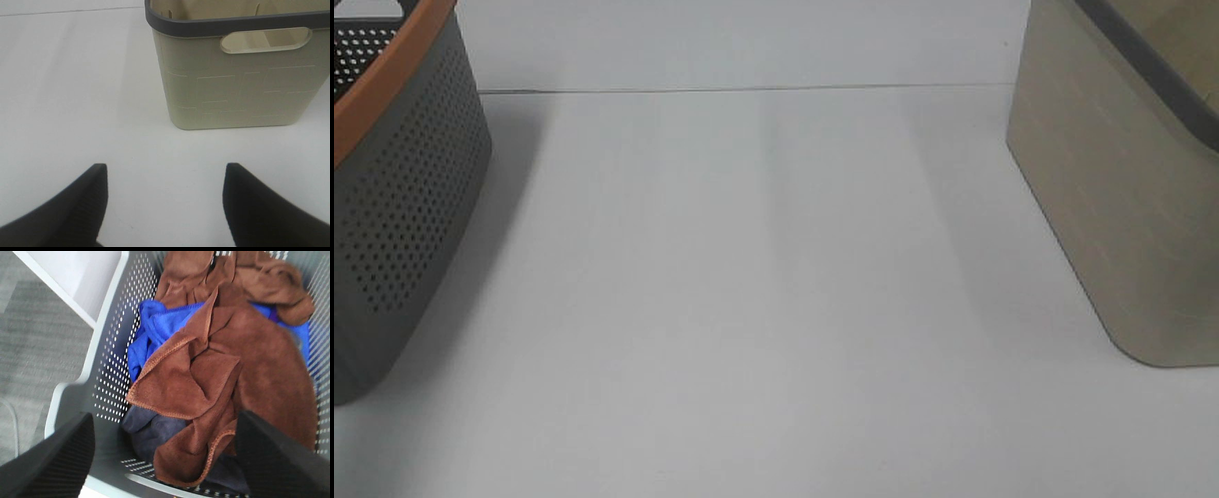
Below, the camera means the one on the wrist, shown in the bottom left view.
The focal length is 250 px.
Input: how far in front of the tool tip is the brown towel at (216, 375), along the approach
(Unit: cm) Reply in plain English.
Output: Measured along the approach axis, the fingertips are short of the brown towel at (216, 375) by 16.0 cm.
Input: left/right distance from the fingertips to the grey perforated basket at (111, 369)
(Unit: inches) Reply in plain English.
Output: Measured left/right from the fingertips, the grey perforated basket at (111, 369) sits 2.7 in to the left.
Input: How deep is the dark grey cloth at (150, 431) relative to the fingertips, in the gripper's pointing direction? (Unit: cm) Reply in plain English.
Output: The forward distance from the fingertips along the approach axis to the dark grey cloth at (150, 431) is 18.4 cm.
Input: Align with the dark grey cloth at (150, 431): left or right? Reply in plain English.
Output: Compared with the jaws, the dark grey cloth at (150, 431) is off to the left.
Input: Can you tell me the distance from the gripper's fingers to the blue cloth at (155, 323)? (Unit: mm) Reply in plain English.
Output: The gap from the gripper tips to the blue cloth at (155, 323) is around 264 mm.
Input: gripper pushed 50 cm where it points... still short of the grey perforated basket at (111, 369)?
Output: No.
